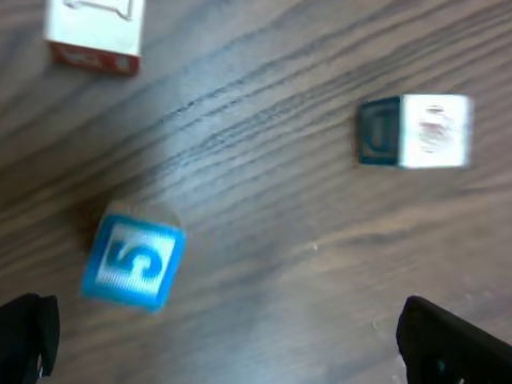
Prompt: TCP to the red-sided cube located at [95, 31], side/vertical/depth components (m)?
Response: left: 0.037 m, then up: 0.070 m, then forward: 0.047 m

